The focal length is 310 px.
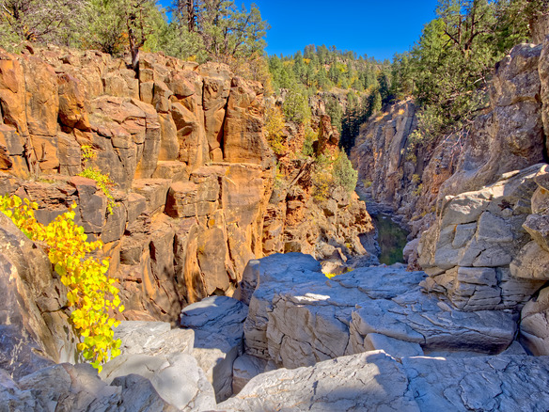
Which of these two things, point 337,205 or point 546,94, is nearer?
point 546,94

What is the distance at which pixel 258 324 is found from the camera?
9713 millimetres

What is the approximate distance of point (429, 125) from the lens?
17045mm

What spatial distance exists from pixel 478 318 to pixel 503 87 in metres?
4.96

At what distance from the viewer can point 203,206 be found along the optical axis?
1370 centimetres

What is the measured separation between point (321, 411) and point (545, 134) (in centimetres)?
650

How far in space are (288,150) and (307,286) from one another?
1440 cm

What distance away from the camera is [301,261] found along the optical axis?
12902mm

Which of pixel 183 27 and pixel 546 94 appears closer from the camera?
pixel 546 94

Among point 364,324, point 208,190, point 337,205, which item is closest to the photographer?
point 364,324

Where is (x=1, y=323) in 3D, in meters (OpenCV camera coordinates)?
(-2.27, 0.98, 2.59)

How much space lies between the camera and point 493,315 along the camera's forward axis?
18.9ft

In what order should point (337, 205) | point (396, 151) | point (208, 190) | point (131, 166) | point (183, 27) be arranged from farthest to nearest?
1. point (396, 151)
2. point (337, 205)
3. point (183, 27)
4. point (208, 190)
5. point (131, 166)

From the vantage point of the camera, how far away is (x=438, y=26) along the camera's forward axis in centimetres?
2102

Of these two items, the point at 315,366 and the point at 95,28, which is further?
the point at 95,28

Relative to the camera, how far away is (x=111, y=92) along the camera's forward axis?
12080 mm

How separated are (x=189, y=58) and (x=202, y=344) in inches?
662

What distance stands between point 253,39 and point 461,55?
1507 cm

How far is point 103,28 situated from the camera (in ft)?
51.9

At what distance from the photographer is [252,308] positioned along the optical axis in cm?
1006

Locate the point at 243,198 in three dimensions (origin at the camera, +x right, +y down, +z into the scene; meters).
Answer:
(-1.54, -0.40, 15.73)

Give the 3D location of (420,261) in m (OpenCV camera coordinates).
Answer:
(3.47, 1.31, 7.33)

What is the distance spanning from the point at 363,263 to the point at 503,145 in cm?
2032
